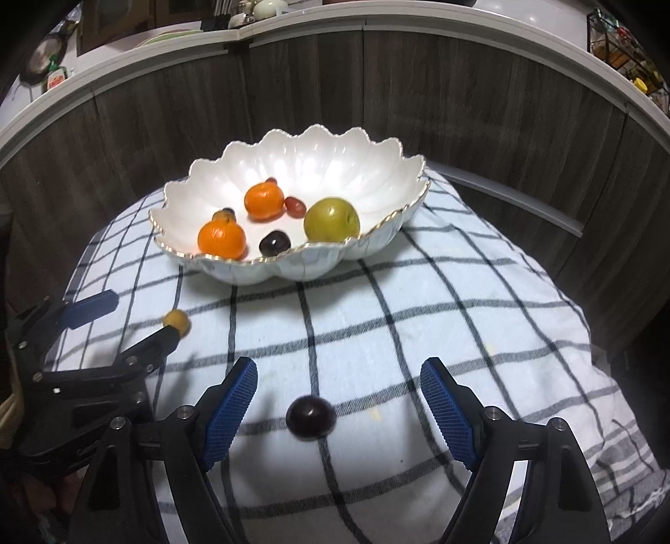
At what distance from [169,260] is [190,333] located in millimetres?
116

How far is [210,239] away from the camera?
0.203 metres

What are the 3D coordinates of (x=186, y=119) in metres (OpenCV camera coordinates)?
(-0.393, -0.435, 0.470)

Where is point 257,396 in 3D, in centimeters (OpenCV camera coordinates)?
(-5.4, 7.1, 15.3)

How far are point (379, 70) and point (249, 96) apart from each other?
0.413 metres

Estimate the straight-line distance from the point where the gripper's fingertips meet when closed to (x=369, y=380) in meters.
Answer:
0.043

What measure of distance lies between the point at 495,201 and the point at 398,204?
414 millimetres

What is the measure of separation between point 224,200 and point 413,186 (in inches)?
9.11

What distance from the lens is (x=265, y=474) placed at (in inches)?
4.63

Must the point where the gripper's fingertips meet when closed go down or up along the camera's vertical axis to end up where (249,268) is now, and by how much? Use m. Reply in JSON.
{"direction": "up", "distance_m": 0.049}

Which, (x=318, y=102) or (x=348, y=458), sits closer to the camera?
(x=348, y=458)

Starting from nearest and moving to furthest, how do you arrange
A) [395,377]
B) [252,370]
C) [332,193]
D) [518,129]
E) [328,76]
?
1. [252,370]
2. [395,377]
3. [332,193]
4. [518,129]
5. [328,76]

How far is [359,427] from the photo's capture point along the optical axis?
13.9cm

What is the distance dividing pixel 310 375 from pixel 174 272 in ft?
0.608

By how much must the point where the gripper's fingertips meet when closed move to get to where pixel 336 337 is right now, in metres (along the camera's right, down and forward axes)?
(-0.003, -0.001, 0.054)

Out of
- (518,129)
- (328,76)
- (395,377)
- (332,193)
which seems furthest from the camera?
(328,76)

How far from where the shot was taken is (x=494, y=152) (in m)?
0.421

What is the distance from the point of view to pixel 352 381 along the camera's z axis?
160mm

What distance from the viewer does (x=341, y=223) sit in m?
0.203

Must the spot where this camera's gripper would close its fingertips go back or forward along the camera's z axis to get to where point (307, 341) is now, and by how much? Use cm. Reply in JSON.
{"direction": "forward", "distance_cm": 5.2}

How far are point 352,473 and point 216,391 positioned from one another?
92 millimetres

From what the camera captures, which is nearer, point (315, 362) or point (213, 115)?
point (315, 362)

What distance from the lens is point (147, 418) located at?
3.27 inches

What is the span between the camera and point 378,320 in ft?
0.627

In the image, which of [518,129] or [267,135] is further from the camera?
[518,129]

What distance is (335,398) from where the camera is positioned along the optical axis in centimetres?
15.2

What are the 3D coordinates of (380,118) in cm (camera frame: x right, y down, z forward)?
(9.6, -39.2, 49.8)
